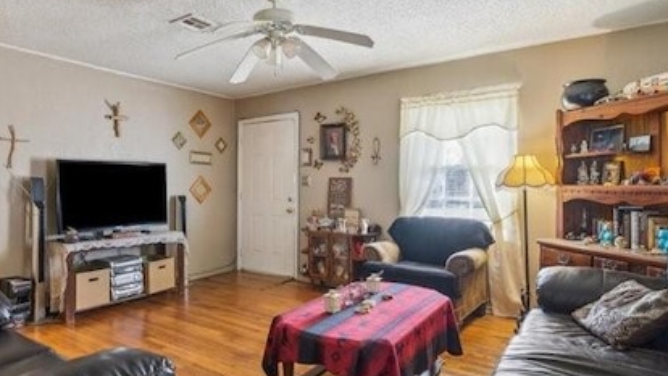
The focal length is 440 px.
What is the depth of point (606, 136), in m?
3.416
